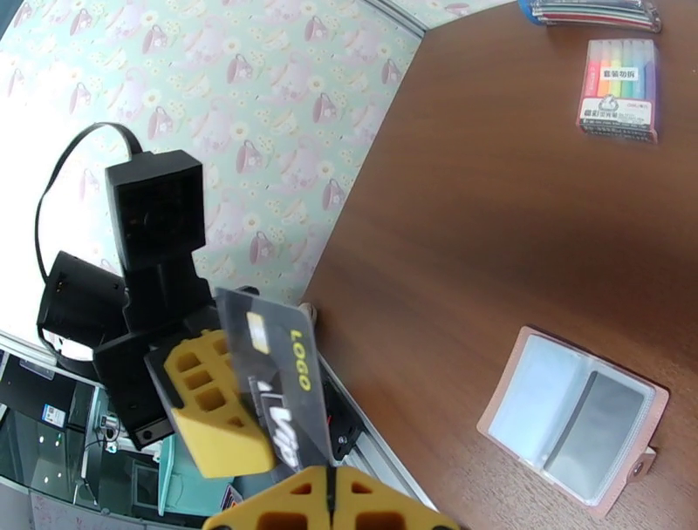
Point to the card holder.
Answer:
(532, 392)

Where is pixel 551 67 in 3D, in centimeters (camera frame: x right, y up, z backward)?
(26.1, 27.5, -32.8)

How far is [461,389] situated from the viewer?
33.8 cm

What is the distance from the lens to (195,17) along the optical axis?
0.513 m

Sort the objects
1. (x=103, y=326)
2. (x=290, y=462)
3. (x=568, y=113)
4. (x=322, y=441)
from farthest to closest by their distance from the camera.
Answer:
(x=568, y=113) > (x=103, y=326) > (x=290, y=462) > (x=322, y=441)

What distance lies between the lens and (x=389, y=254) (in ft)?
1.696

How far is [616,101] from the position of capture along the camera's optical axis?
23.0 centimetres

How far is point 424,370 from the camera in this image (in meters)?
0.389

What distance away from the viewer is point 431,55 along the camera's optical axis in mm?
588

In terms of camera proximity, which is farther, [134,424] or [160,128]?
[160,128]

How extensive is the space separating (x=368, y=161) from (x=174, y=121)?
14.94 inches

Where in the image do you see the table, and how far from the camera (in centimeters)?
[489,218], 37.3 centimeters

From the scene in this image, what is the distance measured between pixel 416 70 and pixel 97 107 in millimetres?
628

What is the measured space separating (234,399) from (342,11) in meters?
0.794

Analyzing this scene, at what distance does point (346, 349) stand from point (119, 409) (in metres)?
0.400

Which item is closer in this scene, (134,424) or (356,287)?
(134,424)

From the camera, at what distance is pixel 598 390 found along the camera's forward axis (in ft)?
0.702

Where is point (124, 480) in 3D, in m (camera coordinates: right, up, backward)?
(-1.547, -1.360, -1.974)

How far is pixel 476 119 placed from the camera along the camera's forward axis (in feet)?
1.418
